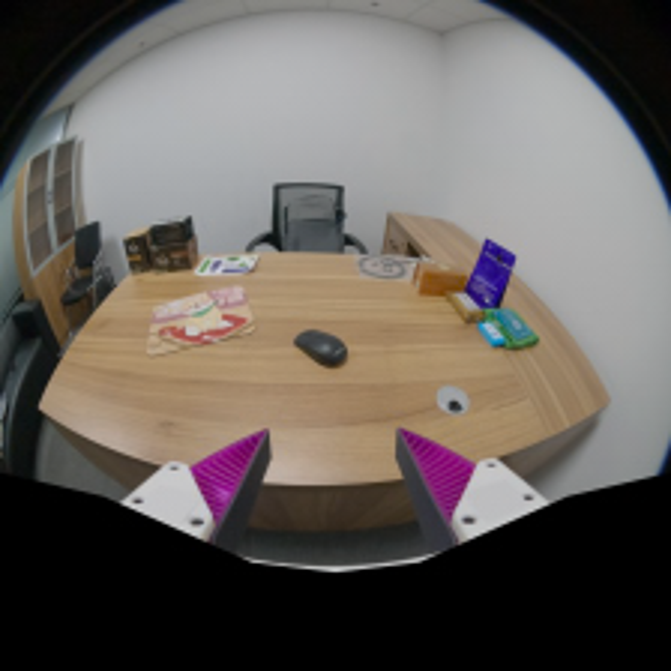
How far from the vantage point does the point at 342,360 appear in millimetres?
484

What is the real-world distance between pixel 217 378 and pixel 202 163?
1840 mm

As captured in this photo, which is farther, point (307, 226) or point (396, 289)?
point (307, 226)

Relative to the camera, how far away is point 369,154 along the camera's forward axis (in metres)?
1.533

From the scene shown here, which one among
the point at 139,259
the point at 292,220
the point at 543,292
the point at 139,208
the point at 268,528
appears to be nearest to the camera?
the point at 139,259

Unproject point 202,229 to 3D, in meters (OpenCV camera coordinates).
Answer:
(-1.063, -0.835, 1.768)

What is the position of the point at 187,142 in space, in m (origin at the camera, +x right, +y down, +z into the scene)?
(-1.103, -1.424, 1.277)

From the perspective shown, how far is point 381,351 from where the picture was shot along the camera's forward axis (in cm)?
52.3

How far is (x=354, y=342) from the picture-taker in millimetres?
539

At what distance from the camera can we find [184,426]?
1.141 ft

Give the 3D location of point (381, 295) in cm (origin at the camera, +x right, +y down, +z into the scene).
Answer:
(12.3, -10.5, 69.3)

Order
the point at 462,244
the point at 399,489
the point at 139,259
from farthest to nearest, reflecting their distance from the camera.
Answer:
the point at 462,244
the point at 139,259
the point at 399,489

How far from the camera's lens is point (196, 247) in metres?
0.768

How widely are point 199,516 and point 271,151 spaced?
198.5cm

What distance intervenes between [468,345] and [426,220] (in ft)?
3.890

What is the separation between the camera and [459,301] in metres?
0.658

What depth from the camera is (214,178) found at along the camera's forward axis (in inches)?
60.01

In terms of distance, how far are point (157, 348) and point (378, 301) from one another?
0.546 m

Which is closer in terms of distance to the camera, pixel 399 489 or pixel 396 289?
pixel 399 489

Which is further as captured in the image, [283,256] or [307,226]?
[307,226]

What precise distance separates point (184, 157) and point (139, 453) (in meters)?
2.027

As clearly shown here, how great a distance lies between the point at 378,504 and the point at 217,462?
1.639ft

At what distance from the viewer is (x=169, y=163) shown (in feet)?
4.431
